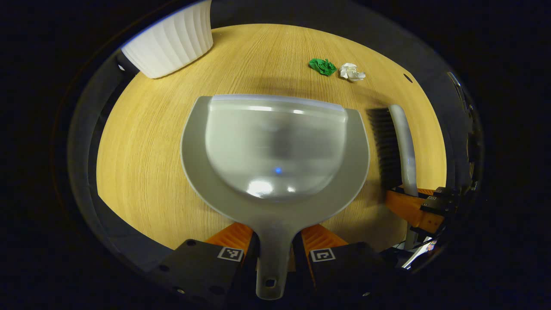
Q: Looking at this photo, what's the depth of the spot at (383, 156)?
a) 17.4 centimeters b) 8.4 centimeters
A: a
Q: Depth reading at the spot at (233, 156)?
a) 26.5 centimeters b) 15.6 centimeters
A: b
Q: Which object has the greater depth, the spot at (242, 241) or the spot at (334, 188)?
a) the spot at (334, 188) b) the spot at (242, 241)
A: a
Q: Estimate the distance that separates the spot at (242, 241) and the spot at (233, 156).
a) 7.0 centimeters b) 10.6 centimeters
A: b
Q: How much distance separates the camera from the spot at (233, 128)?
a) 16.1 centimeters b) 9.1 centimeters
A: a
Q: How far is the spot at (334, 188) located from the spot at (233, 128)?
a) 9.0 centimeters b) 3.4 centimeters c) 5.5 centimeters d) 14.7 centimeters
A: d
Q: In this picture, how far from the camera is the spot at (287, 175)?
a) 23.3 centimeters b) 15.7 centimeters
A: b
